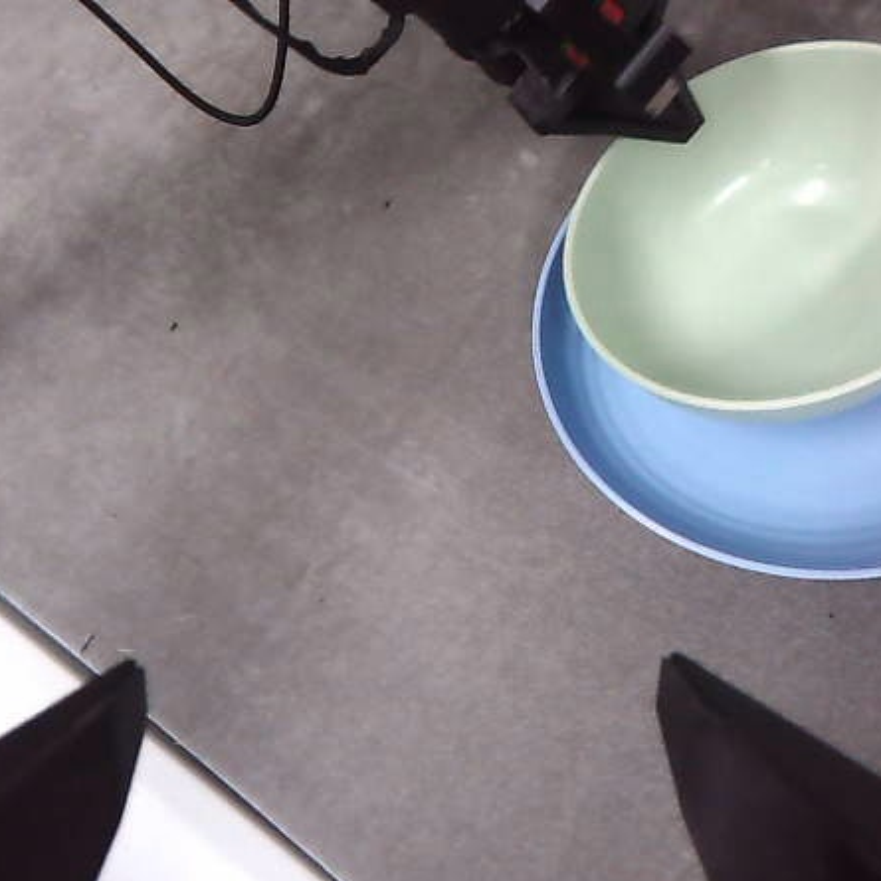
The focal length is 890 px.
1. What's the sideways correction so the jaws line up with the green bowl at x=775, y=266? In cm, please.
14.6 cm right
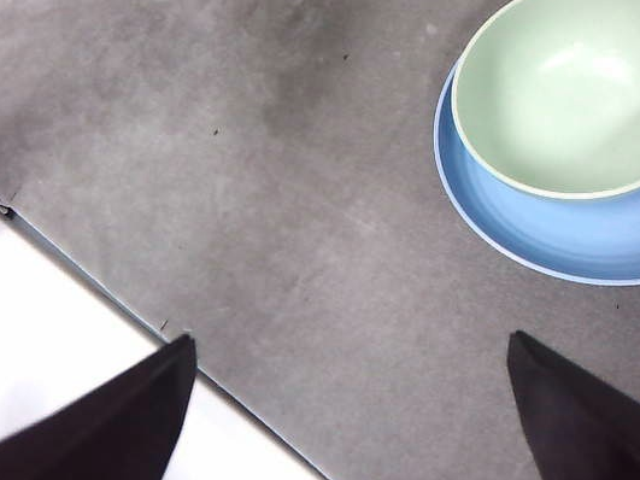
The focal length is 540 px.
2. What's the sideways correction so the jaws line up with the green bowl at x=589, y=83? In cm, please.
15.6 cm right
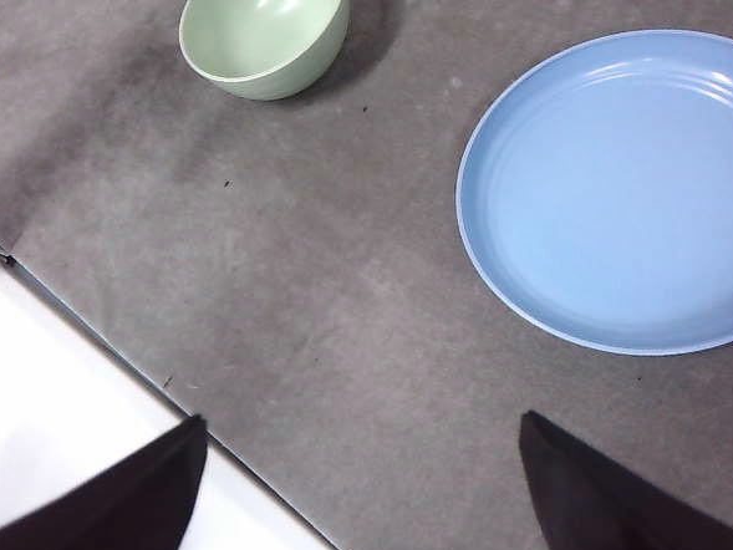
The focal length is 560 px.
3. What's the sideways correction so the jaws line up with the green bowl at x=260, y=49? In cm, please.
8.7 cm left
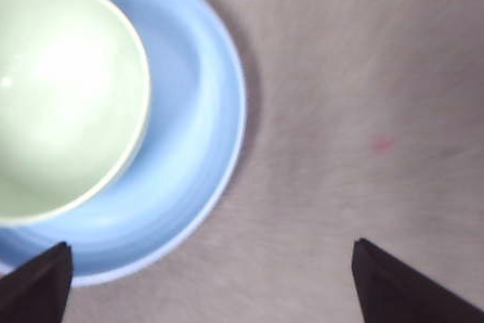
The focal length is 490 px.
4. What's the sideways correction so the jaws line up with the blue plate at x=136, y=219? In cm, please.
4.6 cm left
